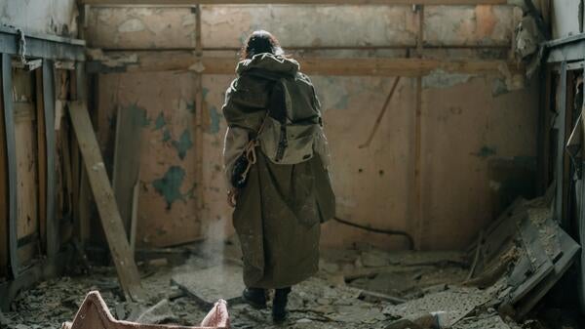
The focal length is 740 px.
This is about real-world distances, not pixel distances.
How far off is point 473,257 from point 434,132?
1035mm

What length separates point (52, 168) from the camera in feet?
17.0

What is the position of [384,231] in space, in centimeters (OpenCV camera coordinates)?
(76, 55, 604)

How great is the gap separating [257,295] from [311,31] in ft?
7.75

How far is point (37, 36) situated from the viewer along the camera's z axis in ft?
15.6

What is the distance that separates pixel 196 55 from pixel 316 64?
3.13 ft

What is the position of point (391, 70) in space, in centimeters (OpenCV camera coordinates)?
(78, -74, 584)

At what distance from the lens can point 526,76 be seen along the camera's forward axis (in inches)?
227

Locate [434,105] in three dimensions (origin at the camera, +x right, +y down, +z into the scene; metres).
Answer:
(1.14, -0.47, 5.91)

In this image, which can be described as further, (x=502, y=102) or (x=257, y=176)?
(x=502, y=102)

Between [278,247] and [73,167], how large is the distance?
7.39 ft

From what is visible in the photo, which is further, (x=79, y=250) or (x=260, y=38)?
(x=79, y=250)

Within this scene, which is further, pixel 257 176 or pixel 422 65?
pixel 422 65

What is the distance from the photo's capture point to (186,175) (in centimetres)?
600

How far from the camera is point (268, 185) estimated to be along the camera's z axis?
4180 mm

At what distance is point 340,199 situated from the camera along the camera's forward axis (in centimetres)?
602

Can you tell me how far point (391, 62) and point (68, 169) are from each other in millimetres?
2638

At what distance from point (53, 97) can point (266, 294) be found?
207 centimetres

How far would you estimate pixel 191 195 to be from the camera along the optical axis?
6012mm

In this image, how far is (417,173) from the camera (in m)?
5.96

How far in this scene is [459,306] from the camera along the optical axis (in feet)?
14.9
